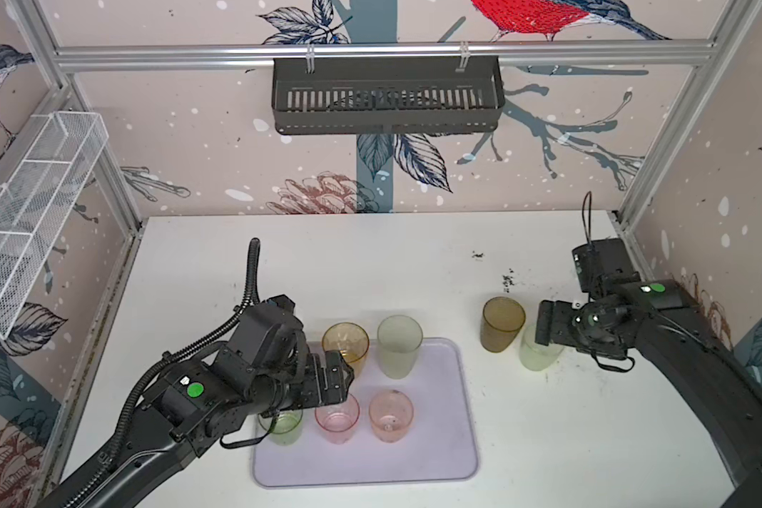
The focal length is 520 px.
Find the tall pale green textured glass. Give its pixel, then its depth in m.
(397, 349), 0.935 m
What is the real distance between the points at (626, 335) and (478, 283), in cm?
52.7
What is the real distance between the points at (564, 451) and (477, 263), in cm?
43.0
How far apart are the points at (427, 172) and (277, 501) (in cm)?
75.0
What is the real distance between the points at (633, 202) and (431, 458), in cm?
78.3
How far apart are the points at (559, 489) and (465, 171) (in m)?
0.679
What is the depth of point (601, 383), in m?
0.960
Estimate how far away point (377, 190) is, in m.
1.217
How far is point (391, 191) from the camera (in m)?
1.219
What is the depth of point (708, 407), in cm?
55.2
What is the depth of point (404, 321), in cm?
91.6
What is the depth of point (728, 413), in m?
0.469
